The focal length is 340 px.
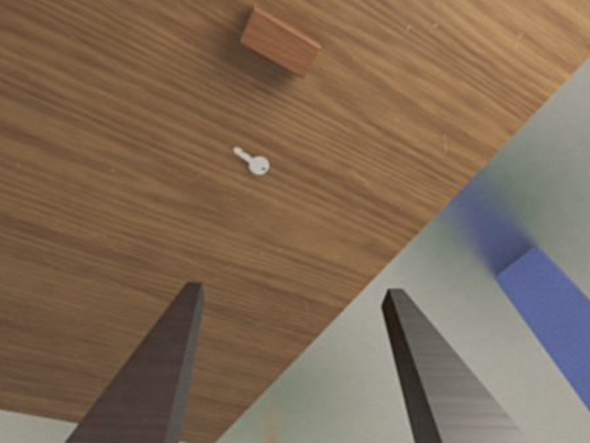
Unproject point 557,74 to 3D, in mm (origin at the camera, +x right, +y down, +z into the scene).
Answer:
(253, -142, 347)

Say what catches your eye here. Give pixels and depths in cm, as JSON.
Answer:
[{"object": "key", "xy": [253, 161], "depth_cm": 37.7}, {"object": "block", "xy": [279, 42], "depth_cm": 28.9}]

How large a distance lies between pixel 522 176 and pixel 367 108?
52.85 inches

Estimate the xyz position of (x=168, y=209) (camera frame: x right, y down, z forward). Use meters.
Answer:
(-0.159, -0.015, 0.411)

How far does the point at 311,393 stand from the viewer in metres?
2.400

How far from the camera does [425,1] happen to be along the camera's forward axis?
11.86 inches

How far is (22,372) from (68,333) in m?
0.180

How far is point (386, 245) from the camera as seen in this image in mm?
469

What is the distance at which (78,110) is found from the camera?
0.332m

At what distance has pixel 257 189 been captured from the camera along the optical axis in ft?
1.320

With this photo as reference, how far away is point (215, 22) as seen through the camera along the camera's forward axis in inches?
11.69

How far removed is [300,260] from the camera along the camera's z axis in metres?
0.476

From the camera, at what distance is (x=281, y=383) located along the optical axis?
2295 millimetres

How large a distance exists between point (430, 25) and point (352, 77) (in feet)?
0.256
